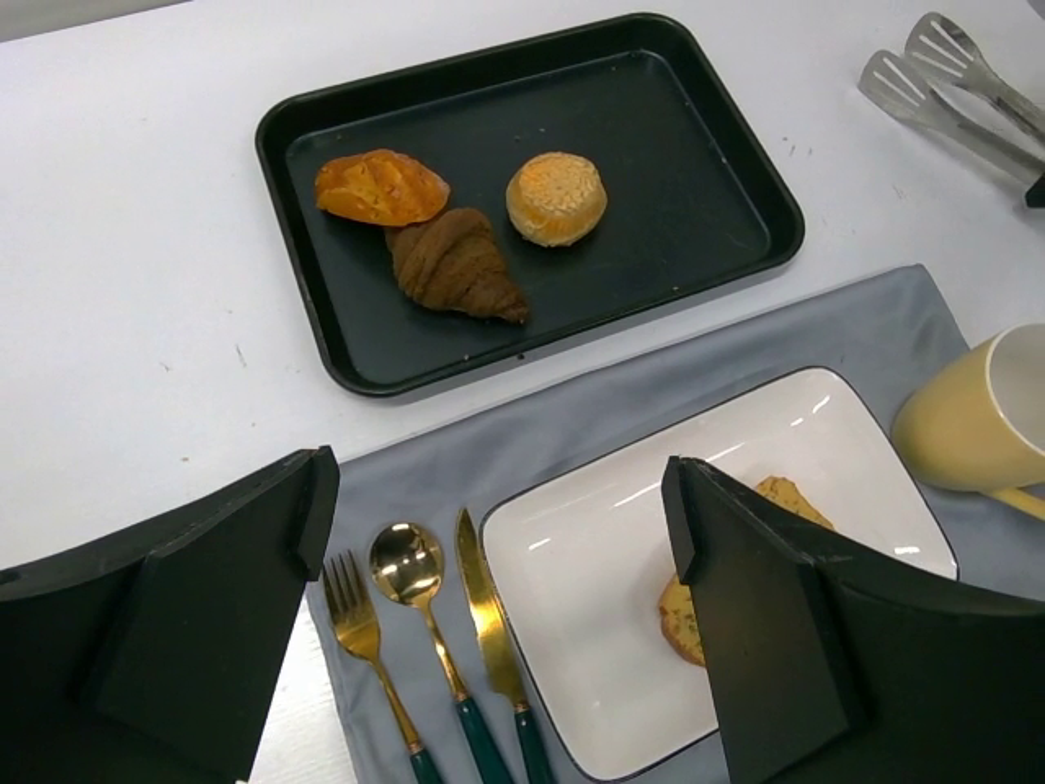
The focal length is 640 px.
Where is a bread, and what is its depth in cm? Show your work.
Position in the image: (557, 195)
Edge pixels: (514, 226), (596, 172)
Apparent size = √((596 − 514)² + (226 − 172)²) = 98 px
Real size ≈ 6.5 cm
Distance = focal length × real size ÷ apparent size = 640 × 6.5 ÷ 98 = 42.4 cm
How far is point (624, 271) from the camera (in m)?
0.45
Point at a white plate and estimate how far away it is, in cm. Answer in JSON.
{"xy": [578, 554], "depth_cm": 36.3}
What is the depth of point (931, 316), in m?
0.44
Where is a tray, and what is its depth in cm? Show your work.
Position in the image: (626, 93)
Edge pixels: (292, 262), (747, 126)
Apparent size = √((747 − 292)² + (262 − 126)²) = 475 px
Real size ≈ 33.8 cm
Distance = focal length × real size ÷ apparent size = 640 × 33.8 ÷ 475 = 45.5 cm
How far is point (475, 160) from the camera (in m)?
0.47
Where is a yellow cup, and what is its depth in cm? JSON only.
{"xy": [970, 428], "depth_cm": 34.0}
